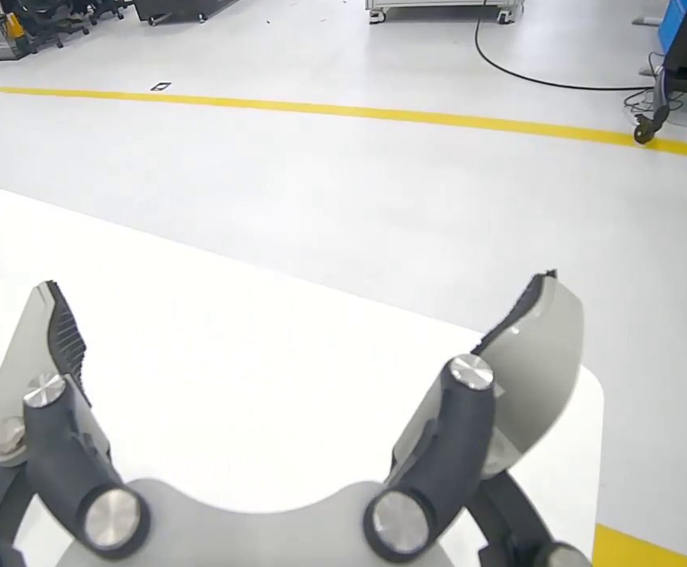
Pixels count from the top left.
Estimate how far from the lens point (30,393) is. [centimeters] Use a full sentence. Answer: Point (30,393) is at a depth of 7.1 cm.
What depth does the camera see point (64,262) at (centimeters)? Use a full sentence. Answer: Looking through the camera, point (64,262) is about 49.9 cm away.
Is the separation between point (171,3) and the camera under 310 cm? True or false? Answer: True
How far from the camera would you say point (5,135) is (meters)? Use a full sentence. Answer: Seen from the camera, point (5,135) lies at a depth of 1.580 m.
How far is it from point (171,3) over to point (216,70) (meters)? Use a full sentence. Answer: Measured point to point, point (171,3) and point (216,70) are 0.748 m apart.
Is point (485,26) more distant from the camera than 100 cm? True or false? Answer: True
